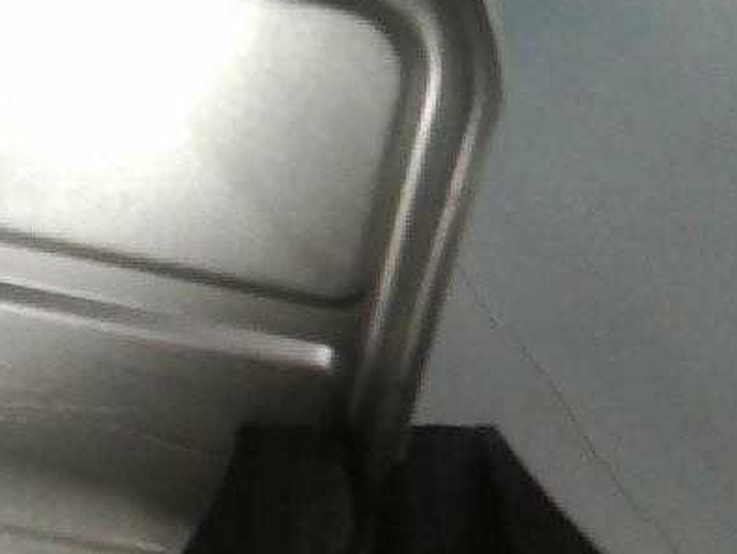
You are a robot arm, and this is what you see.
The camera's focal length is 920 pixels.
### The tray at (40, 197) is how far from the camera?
around 11.0 cm

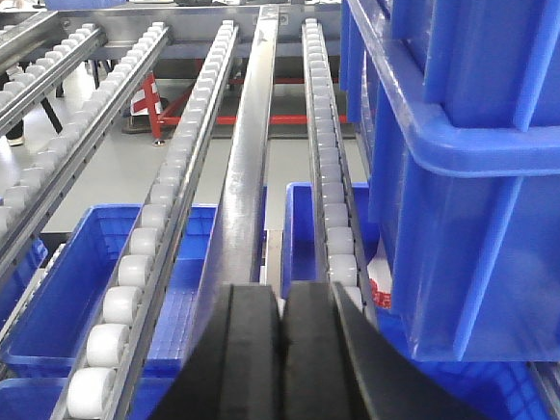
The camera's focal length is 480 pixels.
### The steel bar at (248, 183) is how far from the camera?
around 46.9 cm

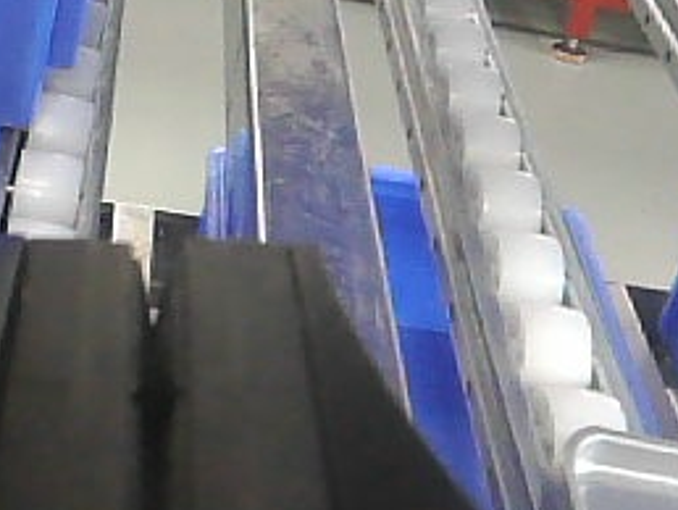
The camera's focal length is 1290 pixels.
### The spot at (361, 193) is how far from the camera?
around 43.2 cm

